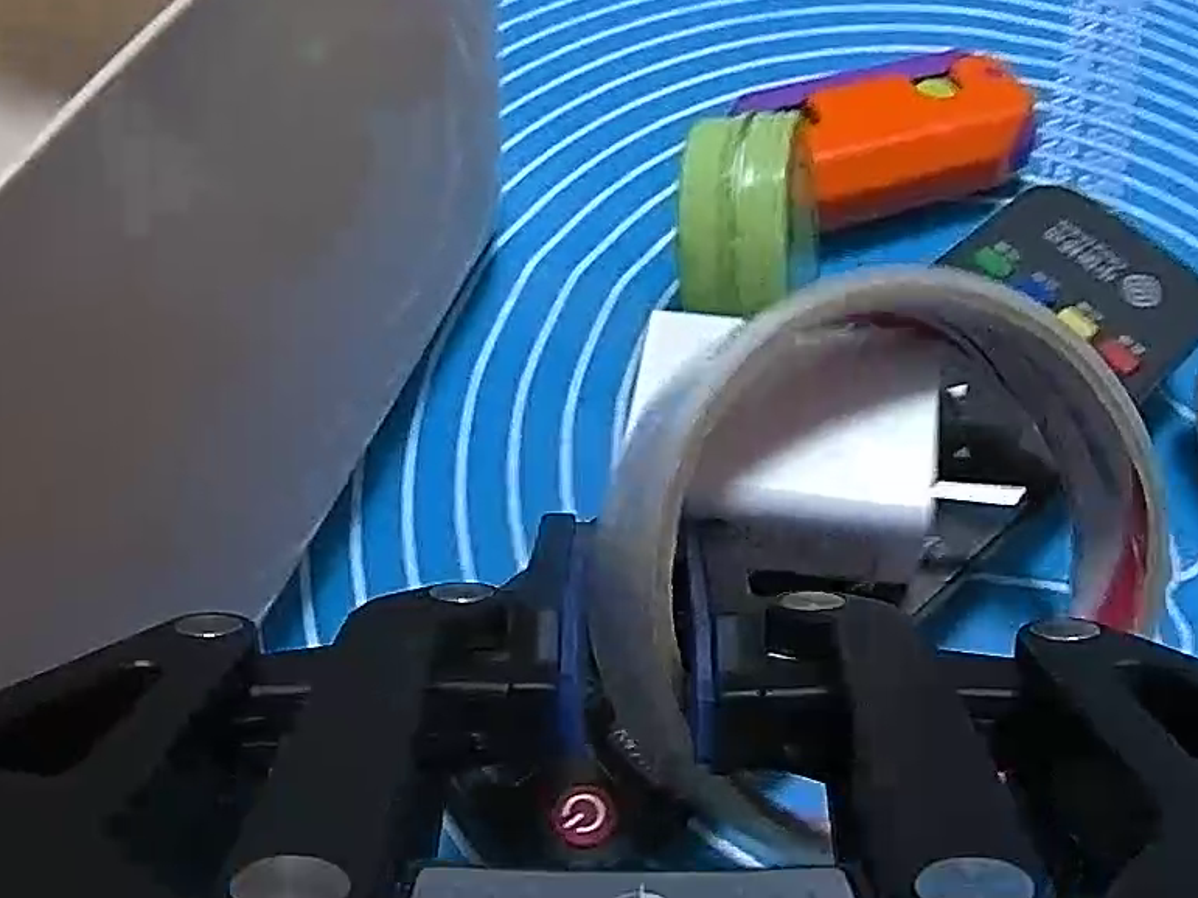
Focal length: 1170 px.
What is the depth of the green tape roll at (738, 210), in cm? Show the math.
Physical size ≈ 2.4 cm
Edges: (676, 213), (810, 213)
Size in pixels = 810 - 676 = 134 px
Depth = focal length * physical size / size in pixels = 1170 * 2.4 / 134 = 21.0 cm
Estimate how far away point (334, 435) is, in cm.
18.9
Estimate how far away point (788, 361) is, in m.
0.164
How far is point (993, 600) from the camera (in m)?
0.193
